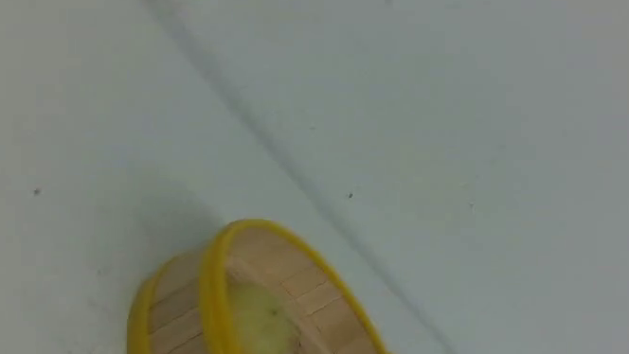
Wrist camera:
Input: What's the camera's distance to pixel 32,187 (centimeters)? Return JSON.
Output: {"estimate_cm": 49.6}
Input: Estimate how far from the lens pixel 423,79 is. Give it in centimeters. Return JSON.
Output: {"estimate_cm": 82.9}
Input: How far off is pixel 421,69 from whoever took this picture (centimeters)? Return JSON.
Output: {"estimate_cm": 82.3}
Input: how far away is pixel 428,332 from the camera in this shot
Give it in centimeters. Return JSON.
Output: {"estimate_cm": 99.4}
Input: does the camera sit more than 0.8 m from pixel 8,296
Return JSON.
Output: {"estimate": false}
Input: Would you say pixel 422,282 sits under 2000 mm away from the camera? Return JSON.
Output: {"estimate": true}
